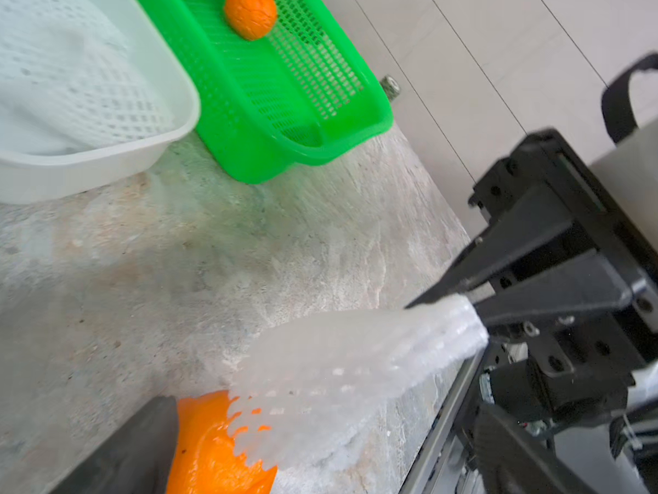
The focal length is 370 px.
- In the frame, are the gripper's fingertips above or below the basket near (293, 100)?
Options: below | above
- below
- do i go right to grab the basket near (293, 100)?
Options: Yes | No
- No
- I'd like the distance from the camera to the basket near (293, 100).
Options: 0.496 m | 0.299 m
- 0.496 m
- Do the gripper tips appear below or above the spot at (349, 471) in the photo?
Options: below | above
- above
